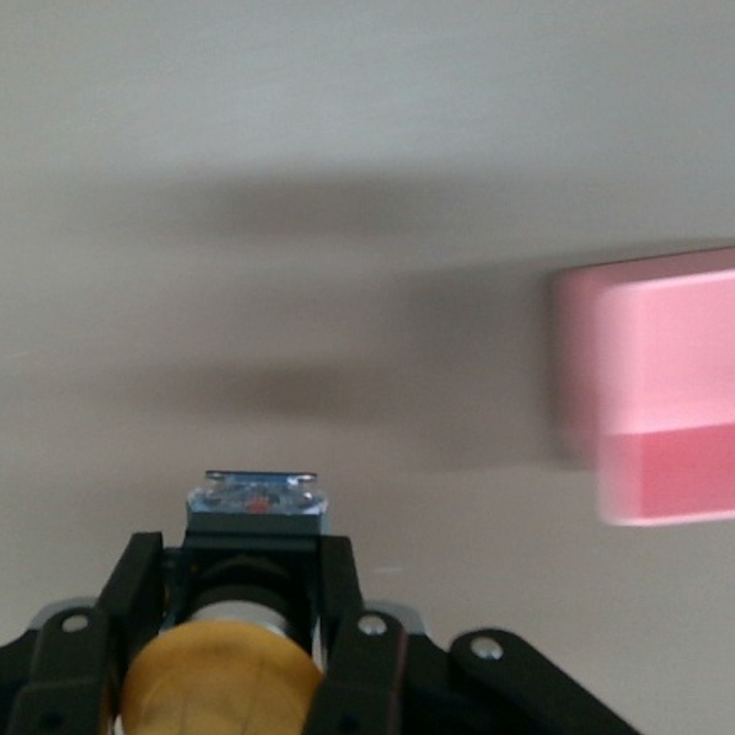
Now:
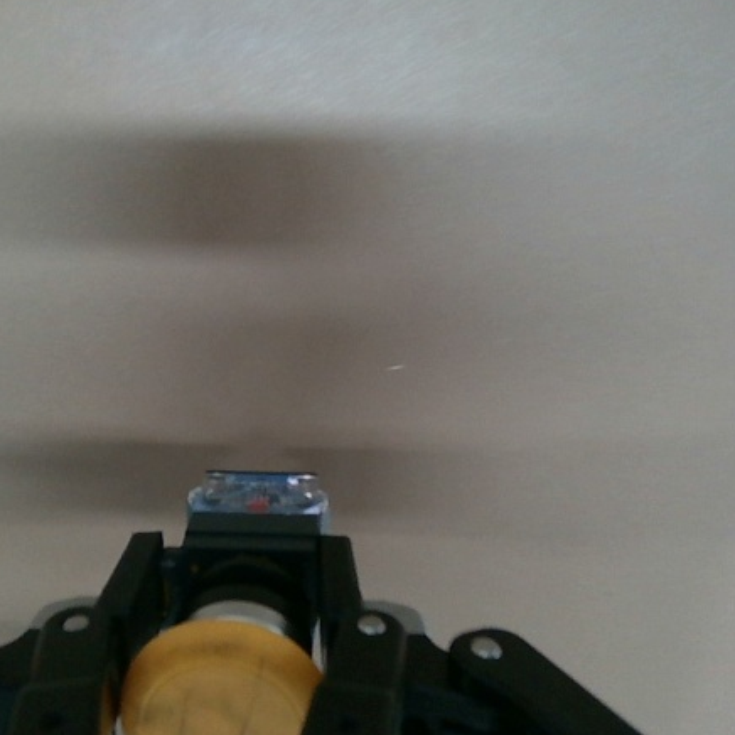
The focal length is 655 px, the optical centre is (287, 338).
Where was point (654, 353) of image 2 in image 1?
[162, 344]
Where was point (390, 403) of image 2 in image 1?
[19, 379]
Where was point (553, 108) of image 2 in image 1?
[71, 212]
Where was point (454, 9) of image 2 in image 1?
[7, 164]
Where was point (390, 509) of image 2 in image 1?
[32, 443]
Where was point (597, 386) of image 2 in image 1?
[135, 365]
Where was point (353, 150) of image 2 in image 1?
out of view
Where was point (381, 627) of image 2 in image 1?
on the gripper
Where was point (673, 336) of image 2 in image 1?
[171, 334]
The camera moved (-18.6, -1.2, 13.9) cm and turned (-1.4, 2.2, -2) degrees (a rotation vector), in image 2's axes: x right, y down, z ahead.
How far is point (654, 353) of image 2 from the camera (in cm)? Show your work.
Match in image 1: (162, 344)
Lens distortion: small
Corrected for the turn = (162, 344) rotated by (1.4, -2.2, 2) degrees = (136, 323)
Shift in x = 136 - 654 = -518 px
Pixels from centre = 136 - 287 = -151 px
Depth = (focal length * move right - pixels from centre * move ahead) / shift = (655 * (-18.6) - (-151) * 13.9) / (-518) = (-12183 - (-2098.9)) / (-518) = -10084.1 / (-518) = 19.5 cm
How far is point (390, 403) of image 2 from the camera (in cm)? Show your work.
Match in image 1: (19, 379)
Lens distortion: small
Corrected for the turn = (19, 379) rotated by (1.4, -2.2, 2) degrees = (-12, 354)
Shift in x = -12 - 390 = -402 px
Pixels from centre = -12 - 287 = -299 px
Depth = (focal length * move right - pixels from centre * move ahead) / shift = (655 * (-18.6) - (-299) * 13.9) / (-402) = (-12183 - (-4156.1)) / (-402) = -8026.9 / (-402) = 20.0 cm
